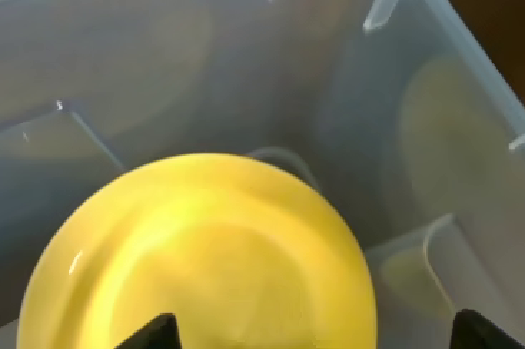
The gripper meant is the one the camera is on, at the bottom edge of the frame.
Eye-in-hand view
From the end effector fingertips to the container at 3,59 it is 103 mm.
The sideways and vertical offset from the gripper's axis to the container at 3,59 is 80 mm left and 47 mm up.
